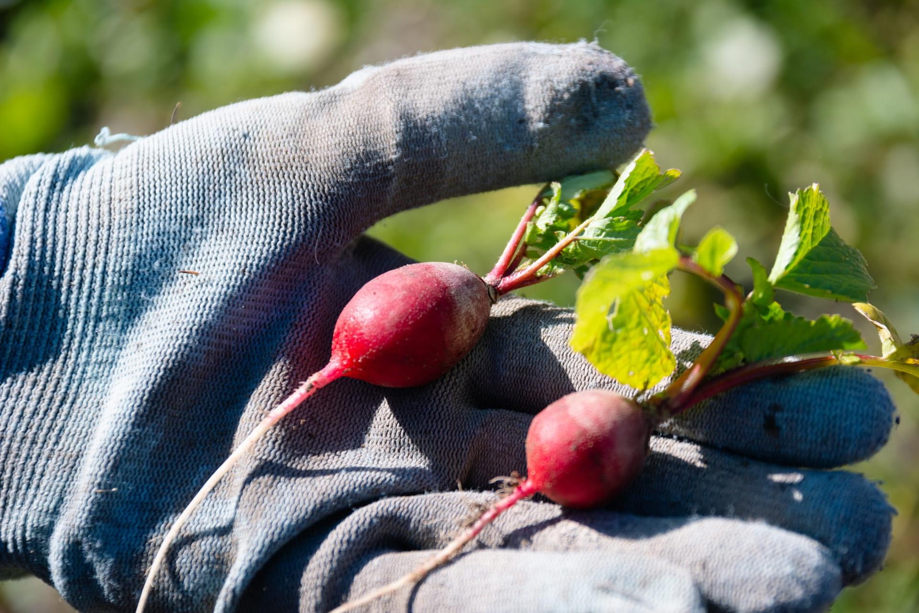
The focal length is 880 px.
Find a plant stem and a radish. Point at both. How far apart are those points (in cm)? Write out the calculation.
Plant stem: pixel (710, 354), depth ≈ 19.2 cm
Radish: pixel (586, 448), depth ≈ 18.3 cm
Offset across the image ≈ 3.4 cm
Depth offset = 19.2 - 18.3 = 0.9 cm
Distance = sqrt(offset across the image^2 + depth offset^2) = sqrt(3.4^2 + 0.9^2) = 3.5 cm
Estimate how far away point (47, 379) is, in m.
0.205
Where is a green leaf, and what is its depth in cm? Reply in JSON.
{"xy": [784, 336], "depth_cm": 18.8}
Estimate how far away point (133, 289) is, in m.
0.210
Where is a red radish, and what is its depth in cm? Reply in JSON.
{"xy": [410, 324], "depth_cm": 20.3}
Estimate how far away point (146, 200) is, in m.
0.213
